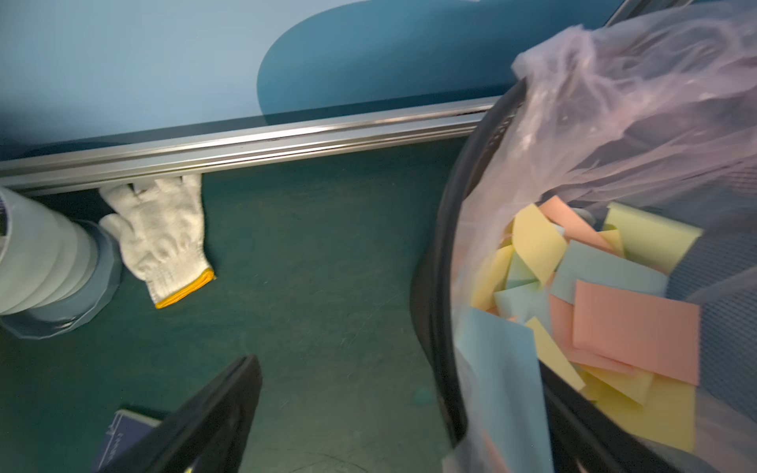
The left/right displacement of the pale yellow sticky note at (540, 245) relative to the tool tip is 0.13 m to the right.
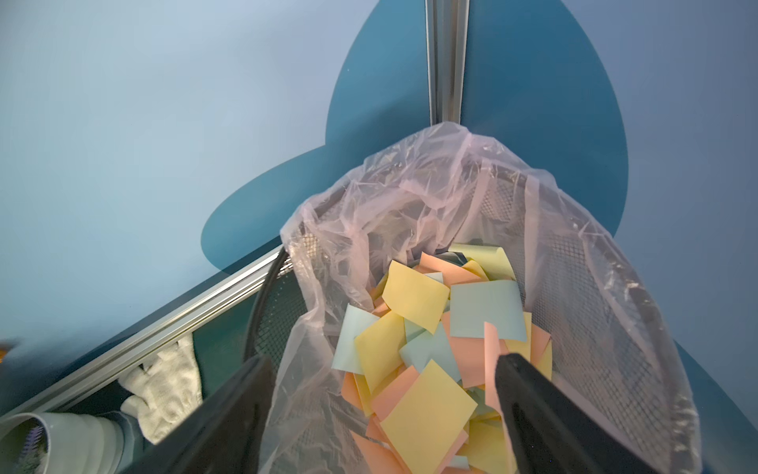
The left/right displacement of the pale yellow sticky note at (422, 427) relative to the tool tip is 0.03 m to the right.
